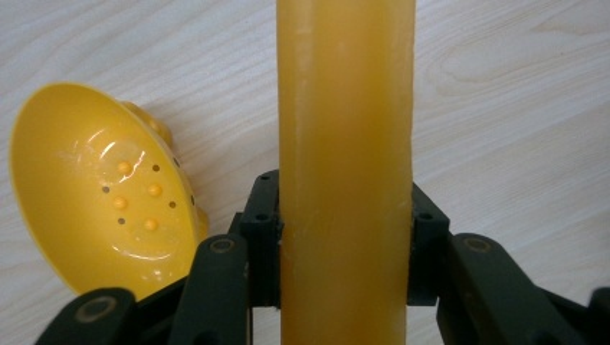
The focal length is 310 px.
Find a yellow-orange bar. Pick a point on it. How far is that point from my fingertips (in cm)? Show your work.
Where the fingertips would meet: at (331, 193), depth ≈ 11.4 cm
Yellow-orange bar: at (344, 38), depth ≈ 6.4 cm
Ahead = object depth - fingertip depth = 6.4 - 11.4 = -5.0 cm
Right of the fingertips ≈ -0.1 cm
Down from the fingertips ≈ -3.5 cm
Distance = √(ahead² + right² + down²) = √((-5.0)² + (-0.1)² + (-3.5)²) = 6.1 cm
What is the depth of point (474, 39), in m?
0.21
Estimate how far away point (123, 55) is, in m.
0.19
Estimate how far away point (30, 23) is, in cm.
18.2
